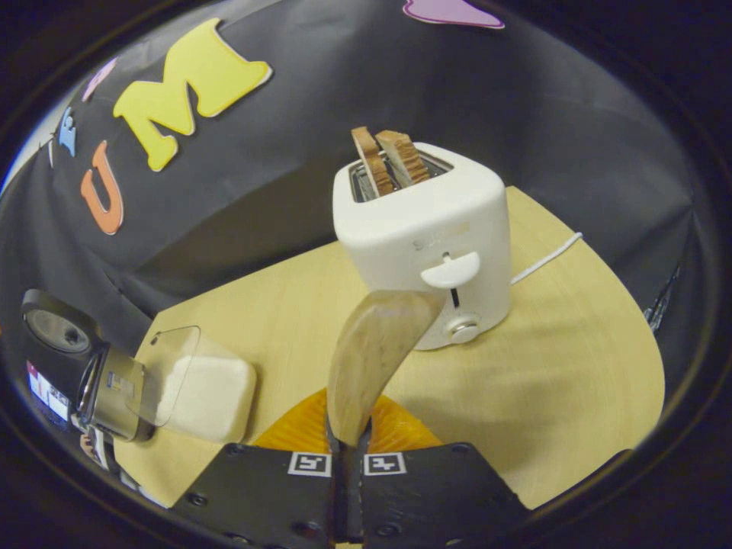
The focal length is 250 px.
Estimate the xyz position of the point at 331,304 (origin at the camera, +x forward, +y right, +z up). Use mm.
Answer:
(357, -49, -48)

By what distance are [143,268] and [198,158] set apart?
51.8cm

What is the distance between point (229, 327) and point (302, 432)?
0.415 m

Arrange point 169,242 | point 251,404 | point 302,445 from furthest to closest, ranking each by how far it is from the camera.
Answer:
1. point 169,242
2. point 251,404
3. point 302,445

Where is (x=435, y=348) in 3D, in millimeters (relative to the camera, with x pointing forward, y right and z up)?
(239, 73, -84)

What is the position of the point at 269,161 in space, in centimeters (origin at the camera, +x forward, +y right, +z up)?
(34.5, -14.7, 21.0)

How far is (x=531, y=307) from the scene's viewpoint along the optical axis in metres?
0.225

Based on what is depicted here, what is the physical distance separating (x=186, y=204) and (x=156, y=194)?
0.328 ft

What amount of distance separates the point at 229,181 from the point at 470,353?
46.5 cm

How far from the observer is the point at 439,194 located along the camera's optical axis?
0.491 ft

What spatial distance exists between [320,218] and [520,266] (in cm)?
33.7

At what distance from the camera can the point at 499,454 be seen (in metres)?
0.131

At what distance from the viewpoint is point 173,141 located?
0.297 m

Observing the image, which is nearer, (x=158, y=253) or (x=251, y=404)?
(x=251, y=404)

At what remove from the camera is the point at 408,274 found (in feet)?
0.527

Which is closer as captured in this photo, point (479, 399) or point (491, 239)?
point (491, 239)

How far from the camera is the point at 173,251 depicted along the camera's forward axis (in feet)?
1.660

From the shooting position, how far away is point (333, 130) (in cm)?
30.6

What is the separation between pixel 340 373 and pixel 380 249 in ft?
0.288

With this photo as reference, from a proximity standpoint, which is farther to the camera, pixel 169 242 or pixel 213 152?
pixel 169 242

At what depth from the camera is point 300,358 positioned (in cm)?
29.6

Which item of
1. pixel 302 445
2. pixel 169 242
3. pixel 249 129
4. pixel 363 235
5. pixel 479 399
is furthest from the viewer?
pixel 169 242

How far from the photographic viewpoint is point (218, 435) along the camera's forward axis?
0.619 feet
